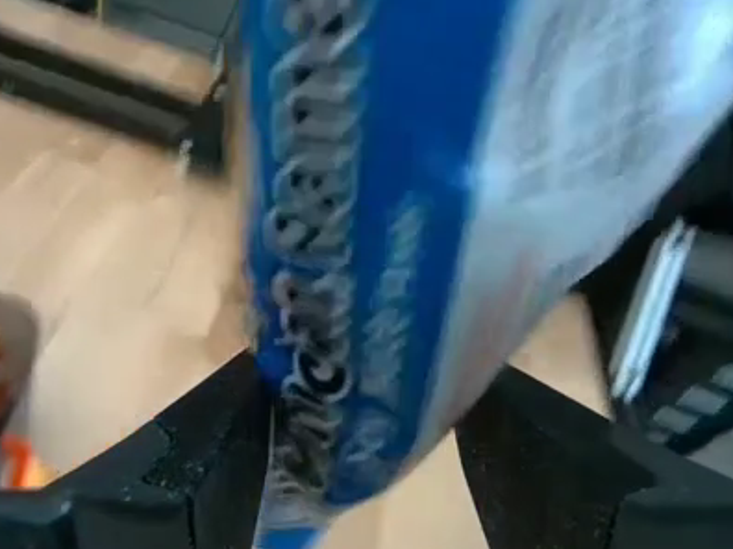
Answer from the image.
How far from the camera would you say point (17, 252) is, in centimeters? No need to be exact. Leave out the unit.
41
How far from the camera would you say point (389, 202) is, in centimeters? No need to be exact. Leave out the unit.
6
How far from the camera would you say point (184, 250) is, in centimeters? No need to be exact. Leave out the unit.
46
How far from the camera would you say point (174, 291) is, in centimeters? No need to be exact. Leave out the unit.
43
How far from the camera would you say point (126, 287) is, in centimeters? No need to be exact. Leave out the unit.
42
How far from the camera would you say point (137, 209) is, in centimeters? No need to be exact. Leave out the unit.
48
